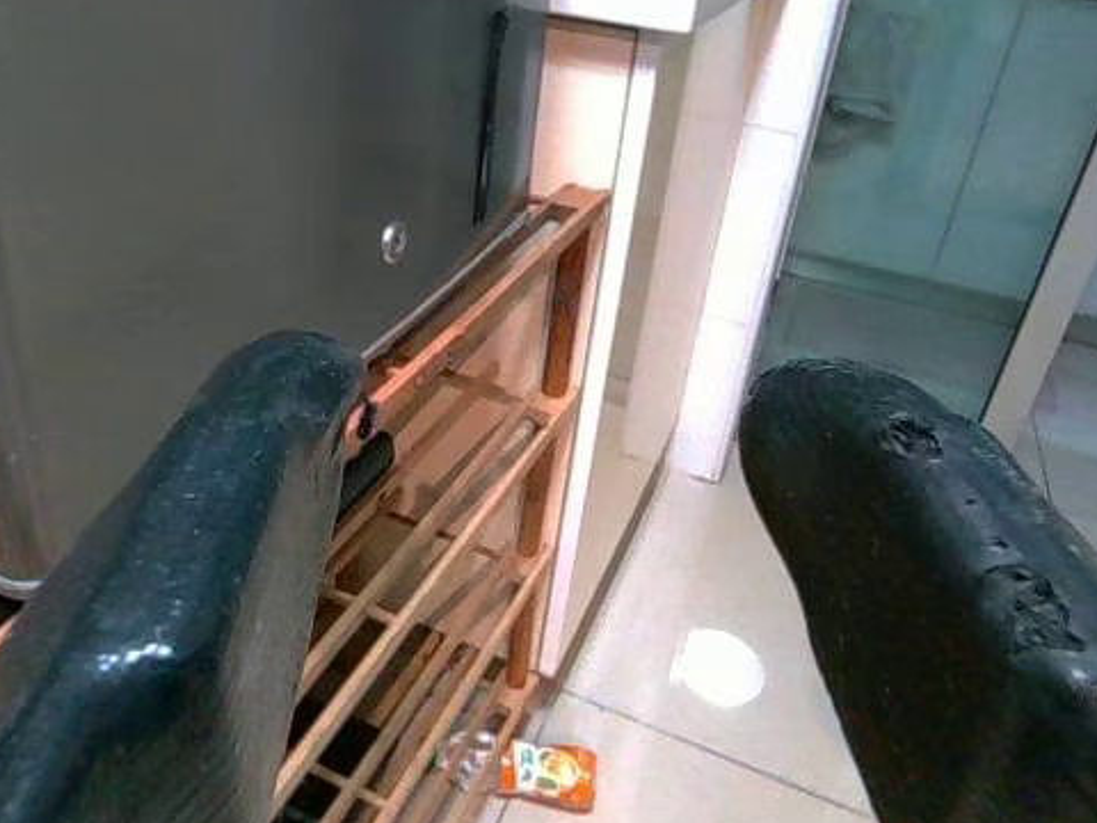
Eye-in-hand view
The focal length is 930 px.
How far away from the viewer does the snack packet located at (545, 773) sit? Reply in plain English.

The snack packet located at (545, 773) lies at roughly 89.0 cm from the camera.

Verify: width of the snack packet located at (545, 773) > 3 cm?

Yes.

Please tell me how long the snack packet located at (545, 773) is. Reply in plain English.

Tip to tip, the snack packet located at (545, 773) measures about 9.0 cm.

